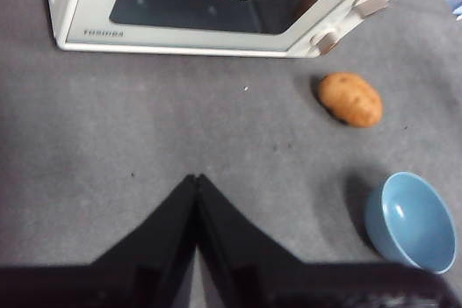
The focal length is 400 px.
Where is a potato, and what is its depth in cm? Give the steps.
Pixel: (345, 94)
Opposite edges: (325, 76), (376, 123)
Size in pixels = sqrt((376 - 325)^2 + (123 - 76)^2) = 69 px
Actual size ≈ 9.6 cm
Depth = focal length * actual size / size in pixels = 400 * 9.6 / 69 = 55.7 cm
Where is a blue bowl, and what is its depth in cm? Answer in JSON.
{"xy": [408, 220], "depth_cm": 52.6}
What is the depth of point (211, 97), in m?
0.497
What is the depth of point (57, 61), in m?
0.427
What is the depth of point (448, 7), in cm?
90.9
